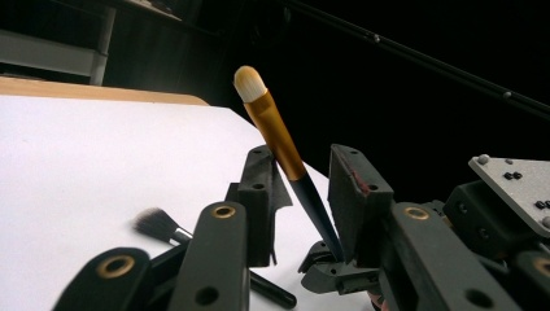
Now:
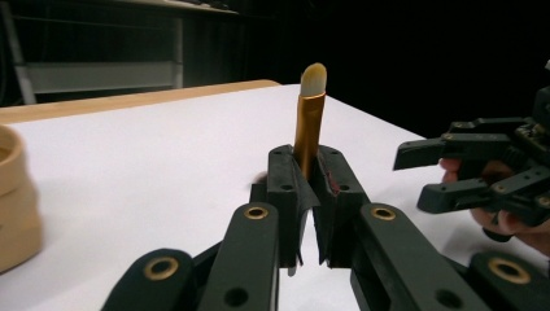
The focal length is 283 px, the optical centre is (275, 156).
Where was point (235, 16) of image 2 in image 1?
[177, 22]
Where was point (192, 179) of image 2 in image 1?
[53, 206]
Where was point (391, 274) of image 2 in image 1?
on the gripper
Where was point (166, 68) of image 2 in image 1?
[87, 56]
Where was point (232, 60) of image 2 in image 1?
[168, 66]
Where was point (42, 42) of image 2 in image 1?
out of view
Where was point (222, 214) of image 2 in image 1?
[80, 261]
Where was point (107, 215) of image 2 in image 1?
out of view
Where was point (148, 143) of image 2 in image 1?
[2, 146]
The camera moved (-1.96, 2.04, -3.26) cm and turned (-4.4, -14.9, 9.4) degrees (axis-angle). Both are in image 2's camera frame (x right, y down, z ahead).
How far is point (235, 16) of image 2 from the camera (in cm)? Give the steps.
Match in image 1: (177, 22)
Lens distortion: small
Without the rotation = (177, 22) rotated by (4.4, 14.9, -9.4) degrees = (231, 16)
Shift in x = 231 − 235 = -4 px, too small to triangulate
Depth ≈ 130.9 cm
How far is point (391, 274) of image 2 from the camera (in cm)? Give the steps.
Match in image 1: it moves with the camera, so can't triangulate
Depth ≈ 5.4 cm
